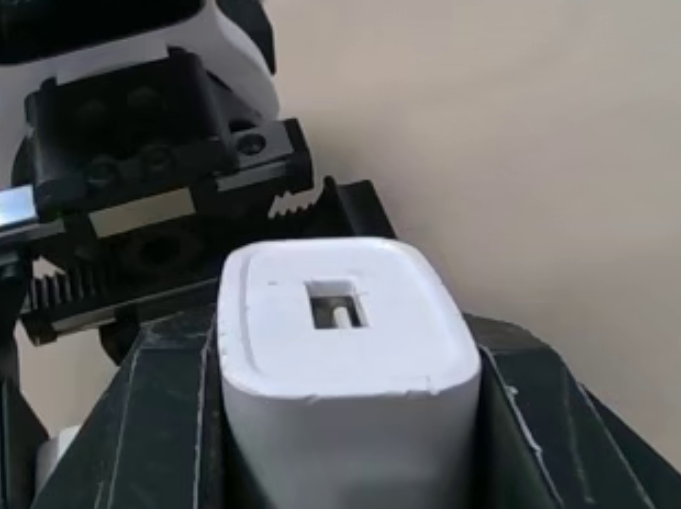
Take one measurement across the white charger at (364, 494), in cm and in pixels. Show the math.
True size ≈ 1.9 cm
Edges: (236, 494), (466, 494)
Apparent size = 466 − 236 = 230 px
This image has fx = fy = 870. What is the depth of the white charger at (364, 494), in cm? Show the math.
Depth = focal length × true size / apparent size = 870 × 1.9 / 230 = 7.2 cm
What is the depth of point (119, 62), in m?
0.155
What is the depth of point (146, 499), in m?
0.061
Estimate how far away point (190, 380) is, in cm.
7.4
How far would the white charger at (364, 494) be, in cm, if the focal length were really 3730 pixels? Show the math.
Depth = focal length × true size / apparent size = 3730 × 1.9 / 230 = 30.8 cm
